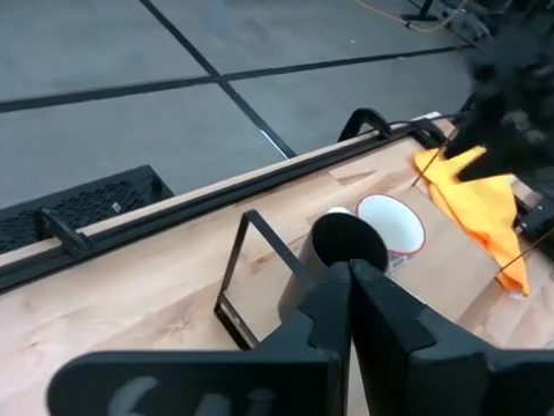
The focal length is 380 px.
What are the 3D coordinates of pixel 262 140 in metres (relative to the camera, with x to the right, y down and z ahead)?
(-0.074, -0.366, 2.055)

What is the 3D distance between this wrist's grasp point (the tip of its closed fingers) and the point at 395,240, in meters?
0.308

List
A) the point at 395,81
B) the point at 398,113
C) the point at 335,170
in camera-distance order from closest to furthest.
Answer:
the point at 335,170 → the point at 398,113 → the point at 395,81

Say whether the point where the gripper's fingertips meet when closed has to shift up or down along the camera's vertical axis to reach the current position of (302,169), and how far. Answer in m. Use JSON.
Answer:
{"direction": "up", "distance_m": 0.086}

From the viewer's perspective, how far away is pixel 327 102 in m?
2.550

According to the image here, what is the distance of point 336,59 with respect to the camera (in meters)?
3.030

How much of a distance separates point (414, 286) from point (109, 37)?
2.390m

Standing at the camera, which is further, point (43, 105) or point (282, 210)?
point (43, 105)

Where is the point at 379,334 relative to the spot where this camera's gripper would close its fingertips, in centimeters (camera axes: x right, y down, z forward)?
(0.0, 0.5, -3.6)

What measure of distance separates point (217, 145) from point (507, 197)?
1435 mm

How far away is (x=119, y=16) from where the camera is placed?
8.033 feet

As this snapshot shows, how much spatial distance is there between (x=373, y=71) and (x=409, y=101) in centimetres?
43.1

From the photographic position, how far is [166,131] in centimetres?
188.3

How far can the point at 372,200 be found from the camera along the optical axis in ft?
1.367

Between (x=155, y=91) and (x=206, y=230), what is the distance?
175.9 centimetres

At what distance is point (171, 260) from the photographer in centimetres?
46.9

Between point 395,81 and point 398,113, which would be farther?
point 395,81

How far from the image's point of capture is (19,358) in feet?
1.189

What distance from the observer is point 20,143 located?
1586mm

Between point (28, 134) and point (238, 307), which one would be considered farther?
point (28, 134)

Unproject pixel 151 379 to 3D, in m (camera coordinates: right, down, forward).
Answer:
(-0.012, 0.016, 0.037)

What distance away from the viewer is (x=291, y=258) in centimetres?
29.4

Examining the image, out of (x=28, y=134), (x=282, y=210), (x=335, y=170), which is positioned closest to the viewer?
(x=282, y=210)

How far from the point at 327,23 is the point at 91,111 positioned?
2.475 m

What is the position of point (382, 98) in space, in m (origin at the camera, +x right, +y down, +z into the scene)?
(0.819, -0.844, 2.834)

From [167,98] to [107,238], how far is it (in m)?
1.758

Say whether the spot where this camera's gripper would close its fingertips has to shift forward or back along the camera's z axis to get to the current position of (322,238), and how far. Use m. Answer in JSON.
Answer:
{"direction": "forward", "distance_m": 0.254}
